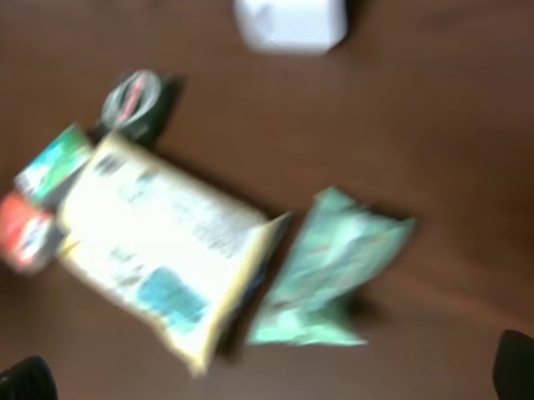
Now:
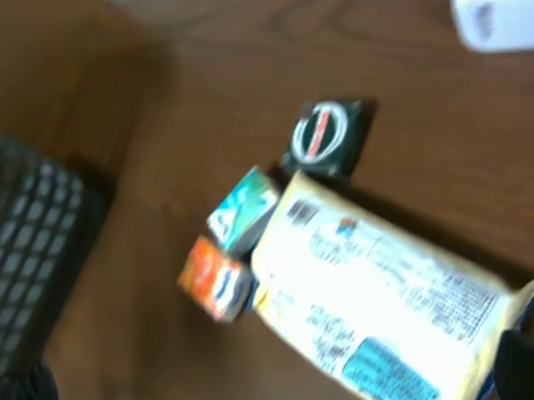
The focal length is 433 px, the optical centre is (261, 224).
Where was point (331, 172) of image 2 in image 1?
[142, 130]
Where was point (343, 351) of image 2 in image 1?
[137, 279]
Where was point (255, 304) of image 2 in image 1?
[64, 251]
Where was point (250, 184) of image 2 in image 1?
[65, 142]
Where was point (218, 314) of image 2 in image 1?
[24, 265]
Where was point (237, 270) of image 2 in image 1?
[46, 220]
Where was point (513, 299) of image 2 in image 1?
[268, 226]
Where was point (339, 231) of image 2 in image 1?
[140, 179]
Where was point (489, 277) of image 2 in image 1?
[253, 210]
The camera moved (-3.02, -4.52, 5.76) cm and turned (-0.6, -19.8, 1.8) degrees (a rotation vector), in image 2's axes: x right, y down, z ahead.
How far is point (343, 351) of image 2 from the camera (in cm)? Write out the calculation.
Match in image 1: (137, 279)
Lens distortion: small
With the camera's turn undone = (137, 279) rotated by (0.6, 19.8, -1.8) degrees = (292, 274)
Parallax in y = 274 − 351 = -77 px
Pixels from centre = 274 − 224 = 50 px
Depth = (focal length × move down − pixels from centre × move ahead) ÷ parallax = (433 × (-4.52) − 50 × 5.76) ÷ (-77) = (-1957.16 − 288) ÷ (-77) = -2245.16 ÷ (-77) = 29.2 cm
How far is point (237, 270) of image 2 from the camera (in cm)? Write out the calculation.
Match in image 1: (46, 220)
Lens distortion: small
With the camera's turn undone = (46, 220) rotated by (0.6, 19.8, -1.8) degrees = (211, 220)
Parallax in y = 220 − 270 = -50 px
Pixels from centre = 220 − 224 = -4 px
Depth = (focal length × move down − pixels from centre × move ahead) ÷ parallax = (433 × (-4.52) − (-4) × 5.76) ÷ (-50) = (-1957.16 − (-23.04)) ÷ (-50) = -1934.12 ÷ (-50) = 38.7 cm
